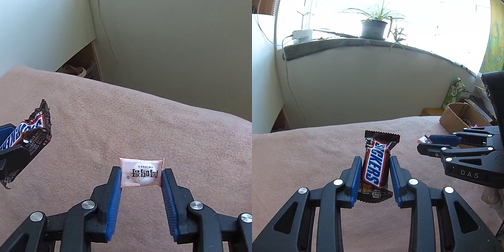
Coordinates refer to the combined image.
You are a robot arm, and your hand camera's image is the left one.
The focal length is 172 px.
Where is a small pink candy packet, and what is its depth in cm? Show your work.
Location: (141, 175)
Endpoints: (141, 159), (141, 186)
Span in the image = 186 - 159 = 27 px
Physical span ≈ 2.0 cm
Depth = focal length · physical span / span in the image = 172 · 2.0 / 27 = 12.7 cm
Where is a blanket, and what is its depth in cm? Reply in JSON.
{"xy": [167, 126], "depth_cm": 21.0}
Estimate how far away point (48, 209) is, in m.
0.155
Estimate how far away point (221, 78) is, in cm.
56.6
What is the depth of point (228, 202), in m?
0.149
